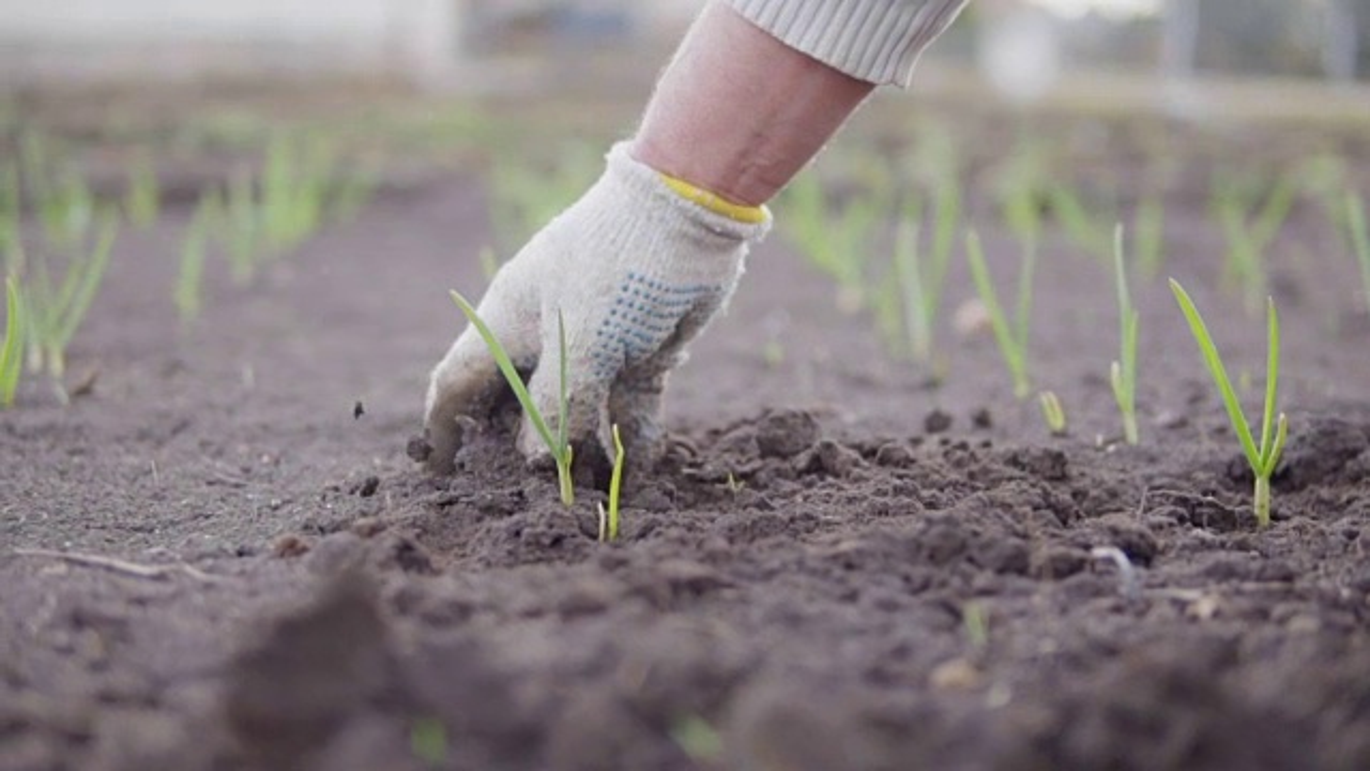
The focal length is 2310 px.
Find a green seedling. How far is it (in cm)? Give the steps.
Location: (1234, 405)
Edges: (1174, 279), (1268, 525)
Span in the image = sqrt((1268 - 1174)^2 + (525 - 279)^2) = 263 px
True span: about 12.1 cm
Depth = focal length * true span / span in the image = 2310 * 12.1 / 263 = 106.3 cm
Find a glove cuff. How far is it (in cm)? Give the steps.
Location: (677, 198)
Edges: (606, 165), (763, 236)
Span in the image = sqrt((763 - 606)^2 + (236 - 165)^2) = 172 px
True span: about 7.9 cm
Depth = focal length * true span / span in the image = 2310 * 7.9 / 172 = 106.1 cm
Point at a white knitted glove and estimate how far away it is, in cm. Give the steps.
Location: (606, 311)
Edges: (431, 465), (709, 208)
Span in the image = sqrt((709 - 431)^2 + (465 - 208)^2) = 379 px
True span: about 17.9 cm
Depth = focal length * true span / span in the image = 2310 * 17.9 / 379 = 109.1 cm
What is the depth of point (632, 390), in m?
1.150
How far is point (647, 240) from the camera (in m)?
1.072
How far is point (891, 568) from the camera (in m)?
0.948
